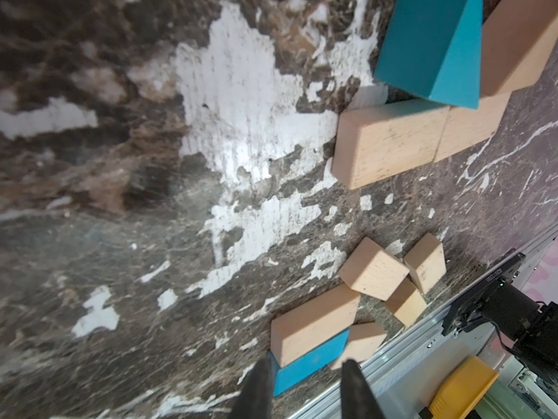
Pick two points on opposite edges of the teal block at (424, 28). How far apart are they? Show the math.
Actual span ≈ 3.3 cm
Opposite edges: (388, 27), (481, 32)
Span in pixels = √((481 − 388)² + (32 − 27)²) = 93 px
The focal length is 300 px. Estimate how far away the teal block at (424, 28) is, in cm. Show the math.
Depth = focal length × actual span ÷ span in pixels = 300 × 3.3 ÷ 93 = 10.6 cm
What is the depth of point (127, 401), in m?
0.143
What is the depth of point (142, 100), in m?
0.085
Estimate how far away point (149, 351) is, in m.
0.135
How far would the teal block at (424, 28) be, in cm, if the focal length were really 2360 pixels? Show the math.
Depth = focal length × actual span ÷ span in pixels = 2360 × 3.3 ÷ 93 = 83.7 cm
